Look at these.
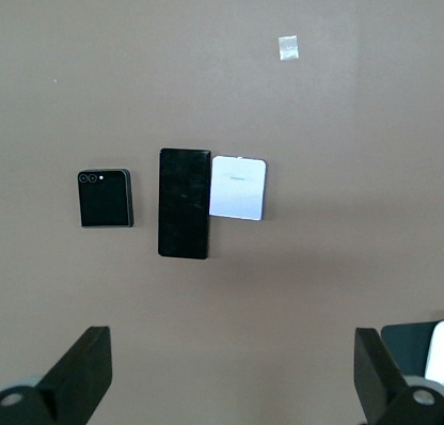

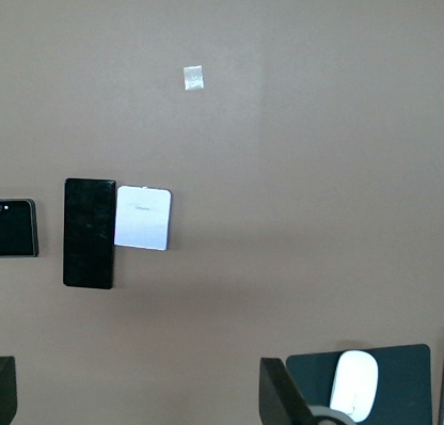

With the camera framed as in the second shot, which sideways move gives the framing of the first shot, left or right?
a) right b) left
b

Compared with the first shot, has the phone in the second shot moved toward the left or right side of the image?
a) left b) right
a

